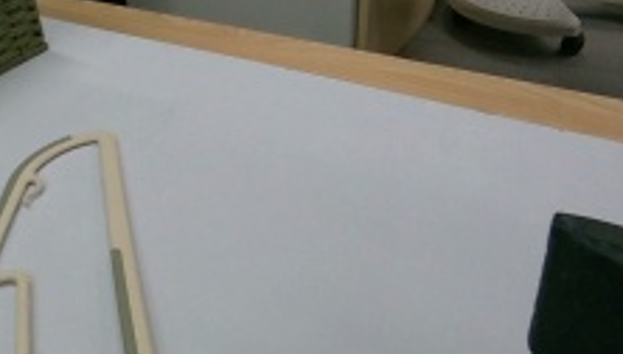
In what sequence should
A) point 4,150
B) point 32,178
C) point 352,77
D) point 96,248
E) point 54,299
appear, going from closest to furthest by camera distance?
point 54,299
point 96,248
point 32,178
point 4,150
point 352,77

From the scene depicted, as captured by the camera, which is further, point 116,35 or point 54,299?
point 116,35

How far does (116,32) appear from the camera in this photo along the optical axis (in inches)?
24.09

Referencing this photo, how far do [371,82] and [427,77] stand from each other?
4.7 centimetres

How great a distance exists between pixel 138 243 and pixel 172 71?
21.1cm

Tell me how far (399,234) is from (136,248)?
0.474 ft

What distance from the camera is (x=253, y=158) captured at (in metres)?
0.40

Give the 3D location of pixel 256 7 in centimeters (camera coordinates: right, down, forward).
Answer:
(-15.4, -46.2, 167.7)

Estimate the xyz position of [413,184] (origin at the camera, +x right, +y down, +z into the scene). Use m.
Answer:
(0.059, 0.005, 0.380)

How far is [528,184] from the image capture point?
15.02 inches

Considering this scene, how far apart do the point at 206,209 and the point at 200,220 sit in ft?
0.04

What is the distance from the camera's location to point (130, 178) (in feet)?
1.25

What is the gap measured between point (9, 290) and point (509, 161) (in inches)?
11.87

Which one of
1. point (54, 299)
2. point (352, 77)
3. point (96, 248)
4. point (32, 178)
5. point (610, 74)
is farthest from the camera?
point (610, 74)

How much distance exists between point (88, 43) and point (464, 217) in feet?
1.25

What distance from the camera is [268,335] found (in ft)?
0.93

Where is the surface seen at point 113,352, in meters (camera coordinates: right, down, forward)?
(-0.092, 0.082, 0.271)

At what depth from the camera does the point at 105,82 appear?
48.7 cm

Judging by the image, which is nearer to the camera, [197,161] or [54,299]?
[54,299]

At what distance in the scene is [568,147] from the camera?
412mm

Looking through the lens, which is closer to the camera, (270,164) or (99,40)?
(270,164)

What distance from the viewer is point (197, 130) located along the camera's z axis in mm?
426

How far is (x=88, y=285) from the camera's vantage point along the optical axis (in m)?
0.30
